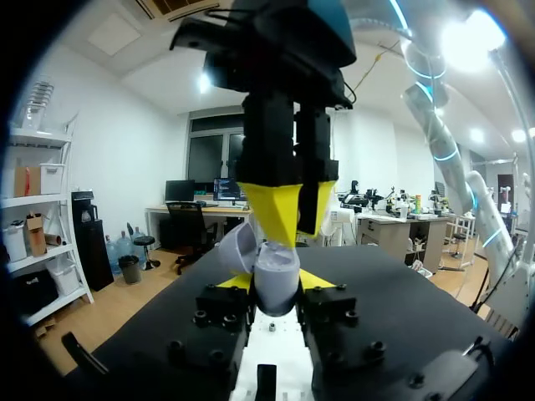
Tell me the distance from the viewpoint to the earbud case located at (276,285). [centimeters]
roughly 8.5 centimeters
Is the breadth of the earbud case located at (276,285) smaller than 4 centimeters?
yes
